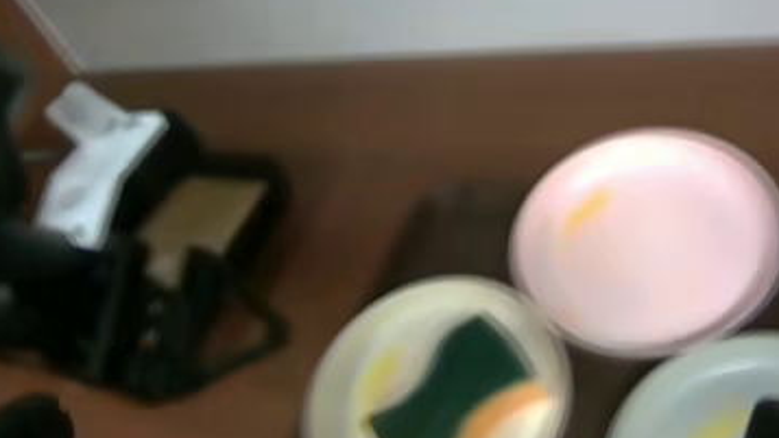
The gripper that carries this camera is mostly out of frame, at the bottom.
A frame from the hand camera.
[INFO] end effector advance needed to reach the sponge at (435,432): 28 centimetres
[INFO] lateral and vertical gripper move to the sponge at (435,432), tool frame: 2 centimetres to the right; 27 centimetres down
